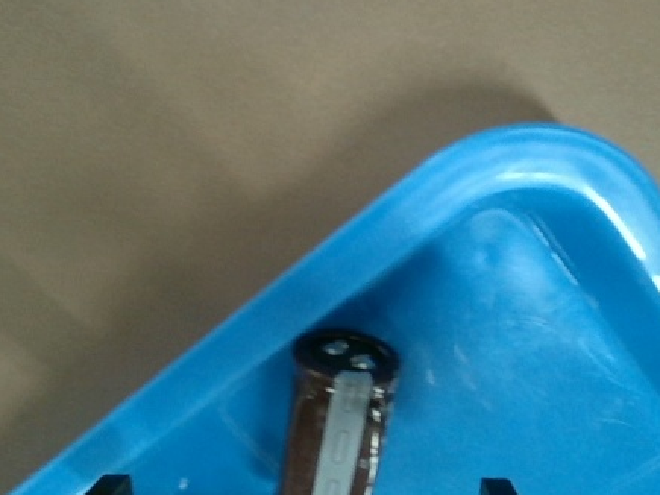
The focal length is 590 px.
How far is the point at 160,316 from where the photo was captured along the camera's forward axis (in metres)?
0.173

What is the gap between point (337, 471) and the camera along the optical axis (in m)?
0.152

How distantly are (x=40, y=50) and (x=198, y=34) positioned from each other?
0.040 meters

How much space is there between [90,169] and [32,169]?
0.052 feet

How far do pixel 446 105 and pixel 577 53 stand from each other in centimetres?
3.4

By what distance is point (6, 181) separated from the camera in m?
0.162

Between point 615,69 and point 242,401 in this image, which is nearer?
point 615,69

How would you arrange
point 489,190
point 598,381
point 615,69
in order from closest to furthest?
1. point 489,190
2. point 615,69
3. point 598,381

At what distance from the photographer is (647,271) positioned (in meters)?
0.131

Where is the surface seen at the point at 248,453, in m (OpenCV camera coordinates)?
(-0.026, 0.066, 0.185)

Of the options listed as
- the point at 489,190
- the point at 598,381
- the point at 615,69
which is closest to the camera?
the point at 489,190

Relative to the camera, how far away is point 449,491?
18.7 centimetres

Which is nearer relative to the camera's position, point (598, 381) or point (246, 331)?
point (246, 331)

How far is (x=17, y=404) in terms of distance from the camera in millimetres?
184

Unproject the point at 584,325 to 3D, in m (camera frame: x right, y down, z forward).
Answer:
(0.074, 0.023, 0.168)

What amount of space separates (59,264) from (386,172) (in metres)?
0.096

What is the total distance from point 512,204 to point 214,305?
0.087 meters

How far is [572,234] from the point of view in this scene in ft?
0.480

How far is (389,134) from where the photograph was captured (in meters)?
0.156

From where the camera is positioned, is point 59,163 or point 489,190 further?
point 59,163

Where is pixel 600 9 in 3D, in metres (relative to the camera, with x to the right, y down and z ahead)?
(0.066, -0.058, 0.145)

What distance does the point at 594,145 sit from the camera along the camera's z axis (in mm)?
122
